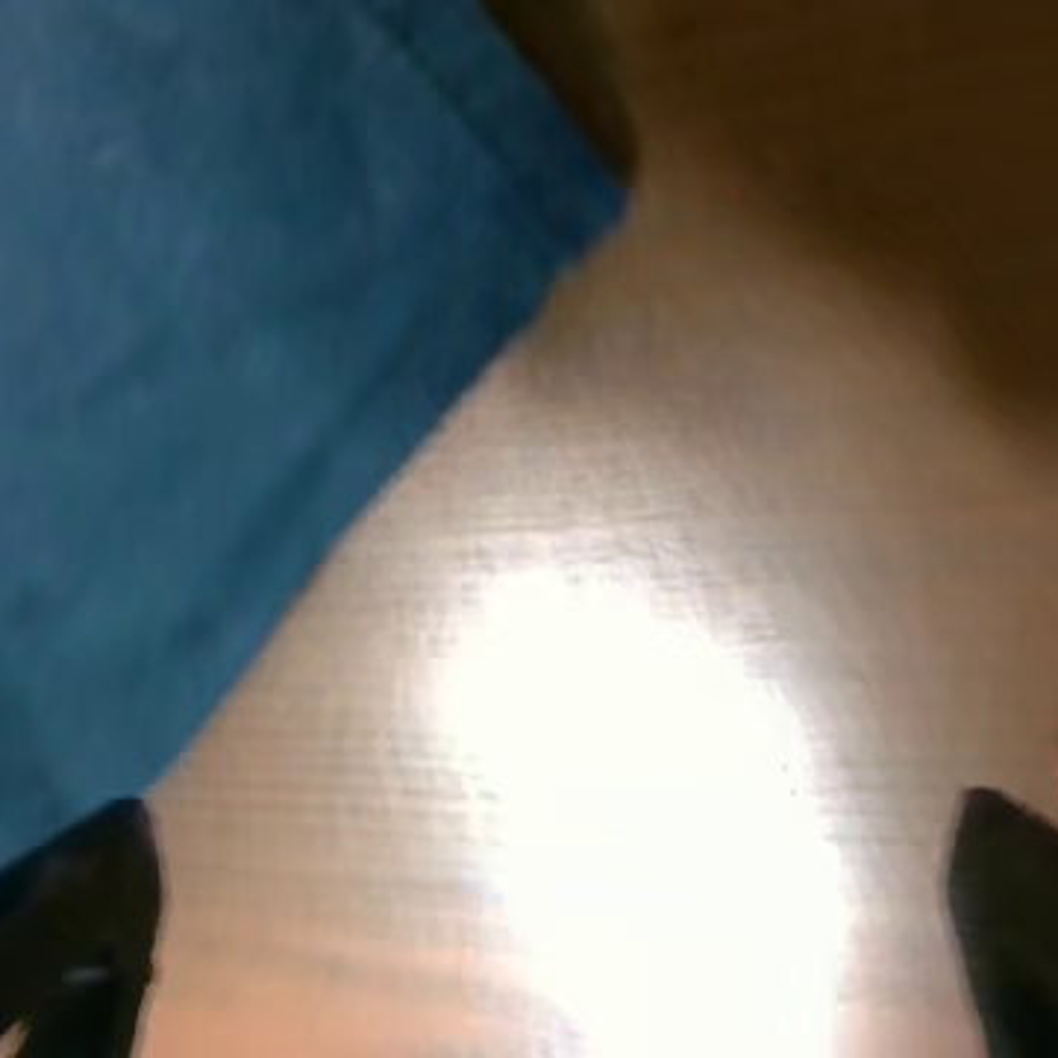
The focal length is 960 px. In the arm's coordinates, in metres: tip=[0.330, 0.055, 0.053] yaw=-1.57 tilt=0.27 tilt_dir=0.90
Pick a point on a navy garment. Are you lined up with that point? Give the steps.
Navy garment: at (80, 263)
Spot straight below the gripper: (634, 634)
Gap right in the image ~ -0.095 m
Gap up in the image ~ 0.059 m
Image right, in the arm's axes = (cos(yaw), sin(yaw)) = (cos(-1.57), sin(-1.57)) = (0.001, -1.000)
Image up, in the arm's axes = (-sin(yaw), cos(yaw)) = (1.000, 0.001)
Move = gap right * image right + gap up * image up = -0.095 * (0.001, -1.000) + 0.059 * (1.000, 0.001) = (0.059, 0.095) m
Goal = tip + move = (0.330, 0.055) + (0.059, 0.095) = (0.389, 0.150) m
Length of the move = sqrt(0.059**2 + 0.095**2) = 0.112 m
Lined up (within 0.02 m)? 0.112 >= 0.02, so no
